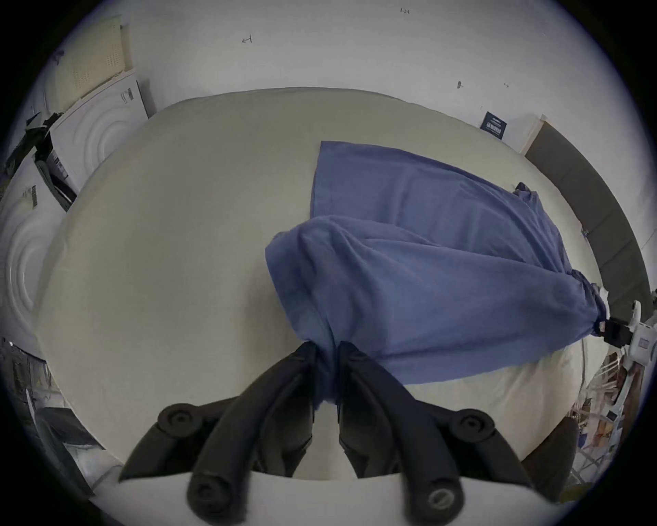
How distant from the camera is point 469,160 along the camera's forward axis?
35.6 centimetres

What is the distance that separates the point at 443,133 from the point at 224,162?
591 millimetres

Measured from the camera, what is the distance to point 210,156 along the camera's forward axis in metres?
0.27

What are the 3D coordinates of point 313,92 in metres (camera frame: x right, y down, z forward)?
(-0.057, -0.644, 0.541)

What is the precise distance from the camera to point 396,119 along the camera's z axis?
16.89 inches

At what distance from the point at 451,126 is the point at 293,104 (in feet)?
1.88

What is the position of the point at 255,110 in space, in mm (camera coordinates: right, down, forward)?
(-200, -420, 399)

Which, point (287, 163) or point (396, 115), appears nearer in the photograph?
point (287, 163)

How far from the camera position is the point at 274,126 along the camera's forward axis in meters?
0.33

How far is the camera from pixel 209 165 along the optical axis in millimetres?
252

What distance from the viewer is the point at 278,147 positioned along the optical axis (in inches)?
11.15

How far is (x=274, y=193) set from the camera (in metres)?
0.22

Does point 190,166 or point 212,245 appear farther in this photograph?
point 190,166

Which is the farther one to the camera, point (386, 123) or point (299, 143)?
point (386, 123)

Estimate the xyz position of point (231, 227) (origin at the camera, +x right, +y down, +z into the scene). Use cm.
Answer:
(-10.7, -4.0, 19.5)

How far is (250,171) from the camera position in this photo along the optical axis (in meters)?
0.24

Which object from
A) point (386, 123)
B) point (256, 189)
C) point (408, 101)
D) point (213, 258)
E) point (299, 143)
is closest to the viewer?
point (213, 258)

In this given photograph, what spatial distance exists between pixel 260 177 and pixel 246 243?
11.1cm

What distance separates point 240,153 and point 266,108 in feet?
0.93

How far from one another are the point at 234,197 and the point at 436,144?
1.480 ft

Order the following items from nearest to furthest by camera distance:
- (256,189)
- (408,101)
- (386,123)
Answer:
(256,189) → (386,123) → (408,101)

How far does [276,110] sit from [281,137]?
0.676 ft

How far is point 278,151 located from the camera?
275 millimetres
